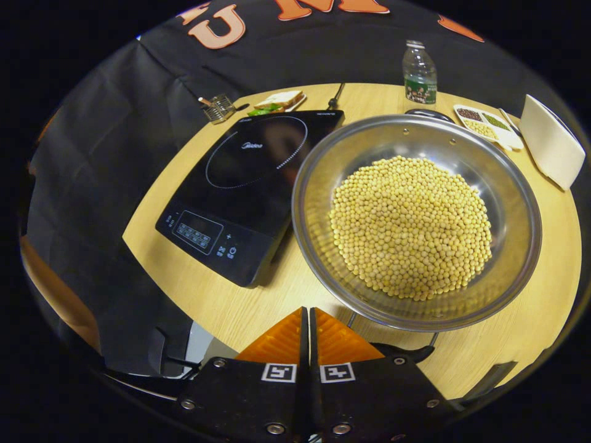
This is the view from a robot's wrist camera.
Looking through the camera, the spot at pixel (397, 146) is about 22.1 cm away.
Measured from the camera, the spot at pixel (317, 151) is 21.4 cm away.
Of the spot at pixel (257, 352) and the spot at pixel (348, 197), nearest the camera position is the spot at pixel (257, 352).
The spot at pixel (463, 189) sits 18.2 cm from the camera.
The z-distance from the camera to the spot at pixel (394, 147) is 22.4 cm.
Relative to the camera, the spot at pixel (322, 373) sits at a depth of 5.4 cm.
